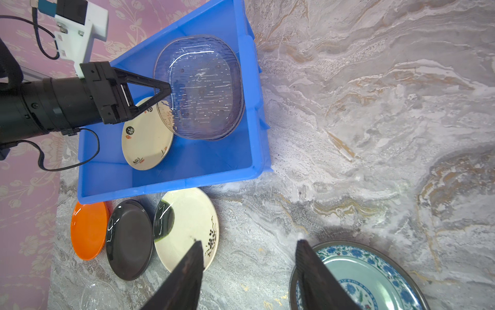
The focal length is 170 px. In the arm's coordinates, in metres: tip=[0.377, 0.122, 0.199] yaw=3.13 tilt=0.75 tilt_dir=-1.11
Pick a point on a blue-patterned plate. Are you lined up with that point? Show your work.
Blue-patterned plate: pixel (361, 279)
Spot straight below the gripper: (295, 211)
Offset right in the image ≈ 0.079 m
Offset up in the image ≈ -0.073 m
Image right, in the arm's axes = (cos(yaw), sin(yaw)) = (cos(3.13), sin(3.13)) = (-1.000, 0.012)
Image up, in the arm's axes = (-sin(yaw), cos(yaw)) = (-0.012, -1.000)
Move = offset right * image right + offset up * image up = 0.079 * (-1.000, 0.012) + (-0.073) * (-0.012, -1.000) = (-0.078, 0.074) m
Target = tip + move = (0.377, 0.122) + (-0.078, 0.074) = (0.299, 0.196) m
Length of the move = sqrt((-0.078)^2 + 0.074^2) = 0.108 m
Lined up (within 0.02 m)? 0.108 >= 0.02, so no
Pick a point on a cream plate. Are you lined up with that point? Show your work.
Cream plate: pixel (187, 225)
Spot straight below the gripper: (295, 211)
Offset right in the image ≈ -0.202 m
Offset up in the image ≈ -0.036 m
Image right, in the arm's axes = (cos(yaw), sin(yaw)) = (cos(3.13), sin(3.13)) = (-1.000, 0.012)
Image up, in the arm's axes = (-sin(yaw), cos(yaw)) = (-0.012, -1.000)
Move = offset right * image right + offset up * image up = -0.202 * (-1.000, 0.012) + (-0.036) * (-0.012, -1.000) = (0.202, 0.034) m
Target = tip + move = (0.377, 0.122) + (0.202, 0.034) = (0.579, 0.156) m
Length of the move = sqrt(0.202^2 + 0.034^2) = 0.205 m
Lined up (within 0.02 m)? 0.205 >= 0.02, so no
